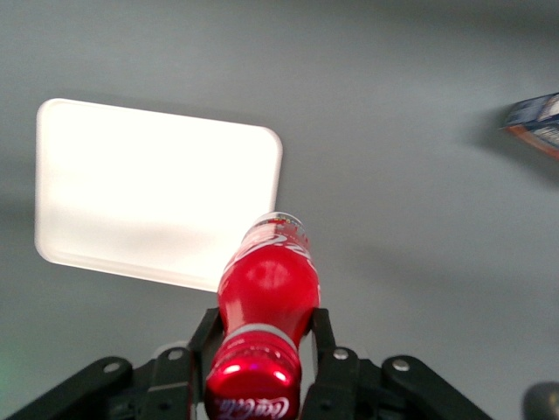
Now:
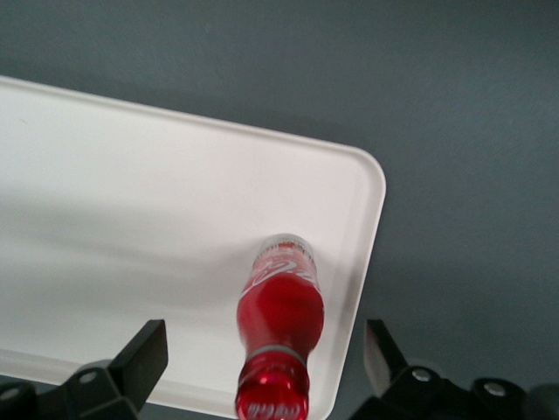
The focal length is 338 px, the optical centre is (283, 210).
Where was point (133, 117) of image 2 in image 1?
[139, 118]
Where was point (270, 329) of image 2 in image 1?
moved
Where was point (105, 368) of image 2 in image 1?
on the gripper
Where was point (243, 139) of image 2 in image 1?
[201, 127]
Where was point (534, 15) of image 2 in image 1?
[365, 44]
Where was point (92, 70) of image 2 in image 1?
[115, 92]
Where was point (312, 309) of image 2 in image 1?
moved
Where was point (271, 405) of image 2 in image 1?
moved
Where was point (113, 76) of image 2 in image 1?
[127, 95]
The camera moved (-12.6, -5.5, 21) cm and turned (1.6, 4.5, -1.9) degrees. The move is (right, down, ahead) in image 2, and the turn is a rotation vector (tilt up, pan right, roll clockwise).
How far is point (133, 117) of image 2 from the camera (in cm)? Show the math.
Match in image 1: (139, 118)
Lens distortion: small
Corrected for the turn = (139, 118) rotated by (-1.6, -4.5, 1.9) degrees = (111, 120)
Disparity in x = 111 − 133 = -22 px
Pixels from centre = 111 − 283 = -172 px
Depth = (focal length × move right − pixels from centre × move ahead) / disparity = (338 × (-12.6) − (-172) × 21) / (-22) = (-4258.8 − (-3612)) / (-22) = -646.8 / (-22) = 29.4 cm
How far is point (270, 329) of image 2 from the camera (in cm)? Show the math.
Match in image 1: it moved, so can't triangulate
Depth ≈ 16.4 cm
